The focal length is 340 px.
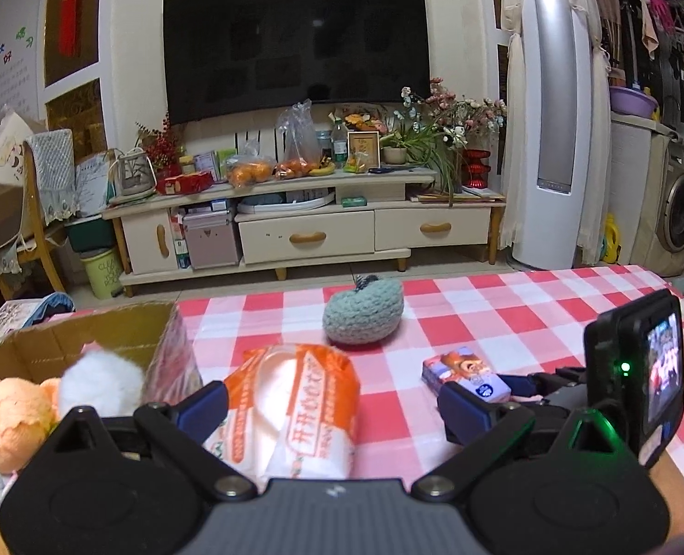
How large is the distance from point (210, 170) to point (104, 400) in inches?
52.02

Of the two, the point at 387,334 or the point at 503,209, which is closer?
the point at 387,334

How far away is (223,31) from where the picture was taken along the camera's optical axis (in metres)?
1.11

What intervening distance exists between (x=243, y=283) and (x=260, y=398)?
48.81 inches

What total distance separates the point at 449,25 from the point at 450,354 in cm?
160.5

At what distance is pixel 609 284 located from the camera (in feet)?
1.47

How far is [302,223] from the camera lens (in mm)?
1278

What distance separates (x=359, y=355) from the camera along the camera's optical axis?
0.34 metres

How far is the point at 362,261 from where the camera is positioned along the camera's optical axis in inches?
58.96

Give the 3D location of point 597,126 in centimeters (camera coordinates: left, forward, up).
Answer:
(-105.2, 102.1, 65.3)

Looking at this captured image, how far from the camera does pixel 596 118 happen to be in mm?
1008

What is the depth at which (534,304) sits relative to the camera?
0.40 m

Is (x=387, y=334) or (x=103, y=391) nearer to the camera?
(x=103, y=391)

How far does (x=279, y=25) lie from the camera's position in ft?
3.73

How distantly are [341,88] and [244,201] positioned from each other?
626mm

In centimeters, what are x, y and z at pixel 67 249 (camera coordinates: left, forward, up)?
(137.5, 131.8, 17.8)

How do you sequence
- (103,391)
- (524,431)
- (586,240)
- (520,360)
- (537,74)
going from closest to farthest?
(524,431) < (103,391) < (520,360) < (537,74) < (586,240)

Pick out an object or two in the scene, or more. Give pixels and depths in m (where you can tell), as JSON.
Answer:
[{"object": "white plush toy", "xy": [102, 386], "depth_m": 0.140}, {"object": "orange plush toy", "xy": [10, 418]}]
